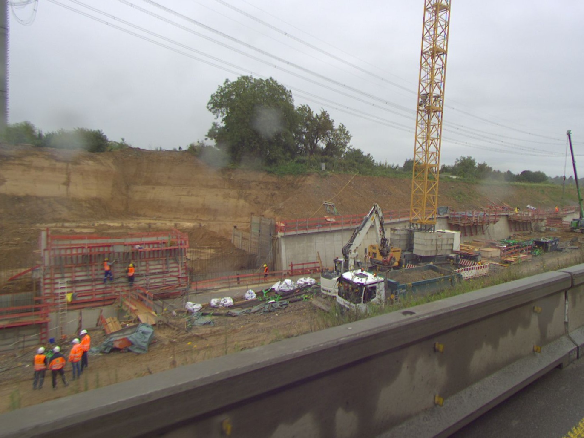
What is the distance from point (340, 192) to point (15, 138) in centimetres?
4723

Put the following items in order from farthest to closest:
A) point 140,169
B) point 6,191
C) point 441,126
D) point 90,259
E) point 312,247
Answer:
point 140,169, point 6,191, point 312,247, point 441,126, point 90,259

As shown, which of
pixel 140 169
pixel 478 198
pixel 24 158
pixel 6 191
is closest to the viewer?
pixel 6 191

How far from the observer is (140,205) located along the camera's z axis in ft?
189

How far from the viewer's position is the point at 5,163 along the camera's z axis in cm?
5137

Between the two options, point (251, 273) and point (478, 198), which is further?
point (478, 198)

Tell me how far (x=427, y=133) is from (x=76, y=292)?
104 feet

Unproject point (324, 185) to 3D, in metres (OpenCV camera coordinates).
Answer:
(4.40, -4.27, 56.47)

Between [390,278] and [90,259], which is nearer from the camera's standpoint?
[390,278]

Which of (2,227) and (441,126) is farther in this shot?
(2,227)

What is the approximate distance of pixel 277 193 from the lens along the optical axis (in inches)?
2318

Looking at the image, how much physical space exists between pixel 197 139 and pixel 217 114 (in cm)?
837

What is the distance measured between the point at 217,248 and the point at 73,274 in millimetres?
19921

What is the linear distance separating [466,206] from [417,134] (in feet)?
121

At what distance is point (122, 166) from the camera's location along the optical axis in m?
60.1

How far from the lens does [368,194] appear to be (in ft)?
194

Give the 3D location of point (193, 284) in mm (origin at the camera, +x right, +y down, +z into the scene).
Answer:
(-8726, 5589, 38078)

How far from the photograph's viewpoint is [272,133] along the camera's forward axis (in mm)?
65324

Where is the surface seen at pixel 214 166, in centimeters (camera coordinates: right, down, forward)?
(-1148, -748, 6291)

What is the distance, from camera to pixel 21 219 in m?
46.7

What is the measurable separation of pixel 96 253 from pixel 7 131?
42.9m

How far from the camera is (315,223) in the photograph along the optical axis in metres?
47.1

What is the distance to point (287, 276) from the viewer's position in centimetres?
4129
